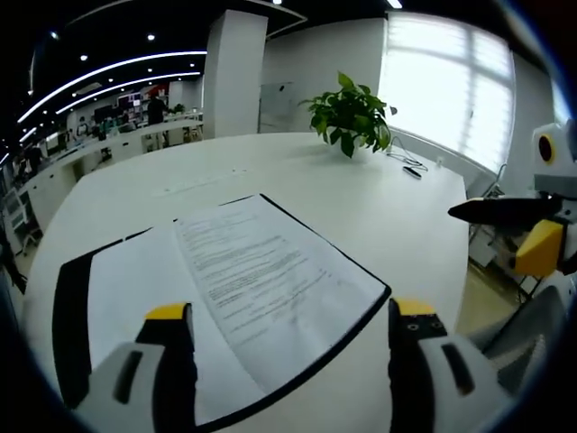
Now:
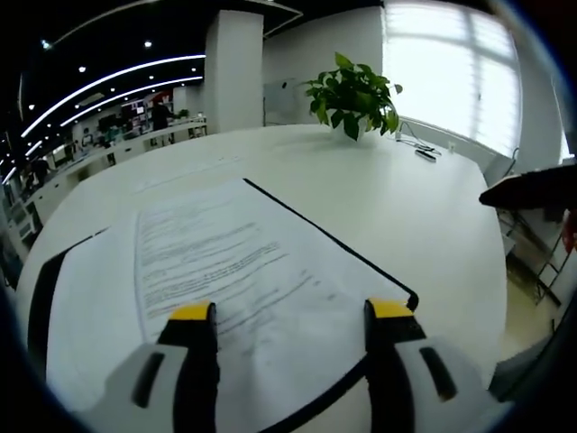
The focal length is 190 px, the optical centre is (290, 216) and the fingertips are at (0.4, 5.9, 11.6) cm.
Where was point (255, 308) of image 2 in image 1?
[292, 293]
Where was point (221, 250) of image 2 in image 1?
[260, 255]
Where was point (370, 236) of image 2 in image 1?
[362, 243]
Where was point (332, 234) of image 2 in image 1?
[336, 246]
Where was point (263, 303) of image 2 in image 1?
[298, 290]
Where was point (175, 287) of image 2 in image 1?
[232, 283]
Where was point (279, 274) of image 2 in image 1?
[306, 272]
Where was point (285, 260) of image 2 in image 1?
[308, 262]
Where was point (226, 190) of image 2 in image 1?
[249, 205]
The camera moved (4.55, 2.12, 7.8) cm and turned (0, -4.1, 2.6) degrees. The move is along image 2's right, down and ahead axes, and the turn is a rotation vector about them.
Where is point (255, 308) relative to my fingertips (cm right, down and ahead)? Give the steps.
Match in image 1: (292, 293)
Lens distortion: too large to triangulate
Depth ≈ 11.7 cm
Right of the camera ≈ -2.4 cm
Down from the camera ≈ 6.2 cm
From the fingertips = (right, down, depth) − fingertips = (-2.4, 6.2, 11.7) − (0.4, 5.9, 11.6) = (-2.8, 0.3, 0.1) cm
Would the fingertips close on that exact spot? maybe
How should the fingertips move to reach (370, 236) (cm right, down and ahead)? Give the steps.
Match in image 1: (362, 243)
Lens distortion: small
Corrected for the turn = (362, 243) rotated by (0, 4.1, -2.6) degrees = (379, 240)
Disparity in x = 379 − 370 = 9 px, too small to triangulate
Depth ≈ 19.9 cm
Right of the camera ≈ 8.9 cm
Down from the camera ≈ 2.3 cm
From the fingertips = (right, down, depth) − fingertips = (8.9, 2.3, 19.9) − (0.4, 5.9, 11.6) = (8.5, -3.6, 8.3) cm
Would the fingertips close on that exact spot? no
